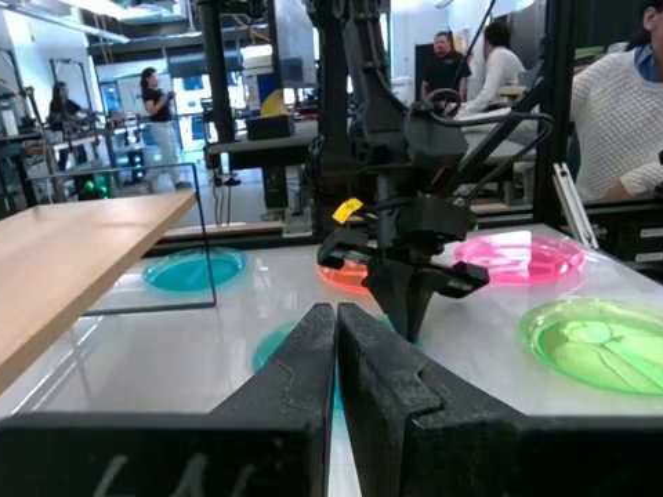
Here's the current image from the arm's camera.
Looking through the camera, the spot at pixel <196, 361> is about 43.4 cm away.
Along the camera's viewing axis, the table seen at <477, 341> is 44.3 cm out.
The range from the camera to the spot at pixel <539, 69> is 70.6 cm.
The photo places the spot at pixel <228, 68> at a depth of 111.2 cm.
